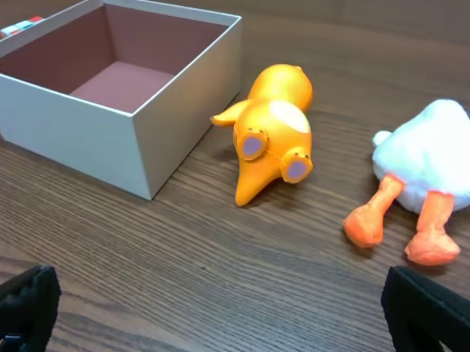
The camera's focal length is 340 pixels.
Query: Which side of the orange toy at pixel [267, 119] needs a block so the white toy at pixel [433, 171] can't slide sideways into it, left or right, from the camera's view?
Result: right
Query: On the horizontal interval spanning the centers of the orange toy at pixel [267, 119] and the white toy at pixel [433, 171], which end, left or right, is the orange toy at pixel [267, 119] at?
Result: left
